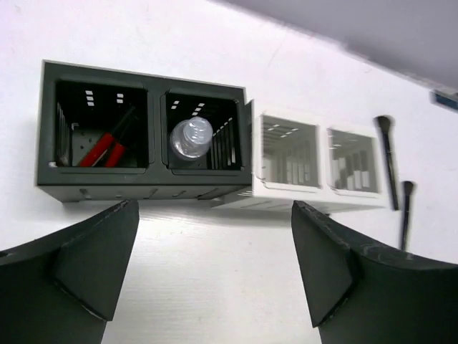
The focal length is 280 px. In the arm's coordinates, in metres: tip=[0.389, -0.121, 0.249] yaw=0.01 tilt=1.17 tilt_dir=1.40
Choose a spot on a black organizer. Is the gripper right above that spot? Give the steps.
Black organizer: at (84, 99)
Spot straight below the gripper: (147, 229)
Error right in the image ≈ -0.082 m
Error up in the image ≈ 0.117 m
Image right, in the arm's axes = (cos(yaw), sin(yaw)) = (cos(0.01), sin(0.01)) = (1.000, 0.010)
Image up, in the arm's axes = (-sin(yaw), cos(yaw)) = (-0.010, 1.000)
Move = error right * image right + error up * image up = -0.082 * (1.000, 0.010) + 0.117 * (-0.010, 1.000) = (-0.083, 0.116) m
Target = tip + move = (0.389, -0.121) + (-0.083, 0.116) = (0.306, -0.005) m
Length of the move = sqrt((-0.083)^2 + 0.116^2) = 0.143 m
Lined up (within 0.02 m)? 0.143 >= 0.02, so no
